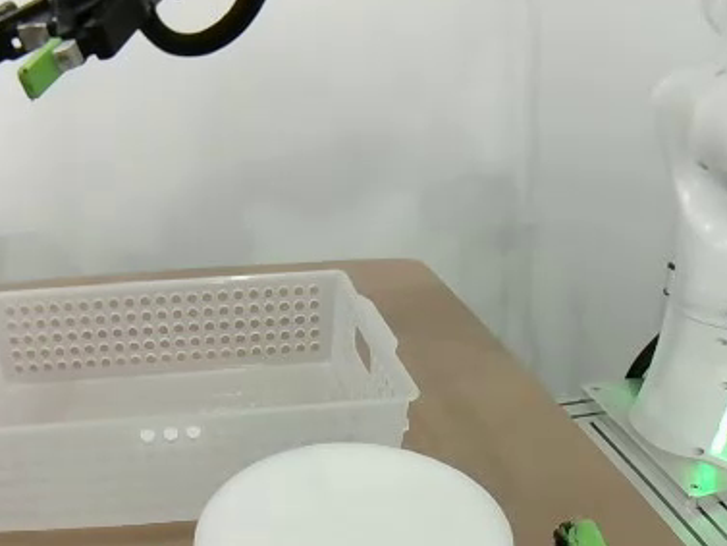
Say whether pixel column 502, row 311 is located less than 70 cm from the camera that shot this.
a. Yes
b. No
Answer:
b
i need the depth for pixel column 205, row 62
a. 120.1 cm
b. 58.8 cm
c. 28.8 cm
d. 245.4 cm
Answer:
a
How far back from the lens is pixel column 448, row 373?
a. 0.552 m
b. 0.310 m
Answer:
a
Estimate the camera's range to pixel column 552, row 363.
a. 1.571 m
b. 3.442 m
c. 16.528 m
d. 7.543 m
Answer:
a
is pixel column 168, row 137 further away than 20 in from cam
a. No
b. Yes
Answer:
b
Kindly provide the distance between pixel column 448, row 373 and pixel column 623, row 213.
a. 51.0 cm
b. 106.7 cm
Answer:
b
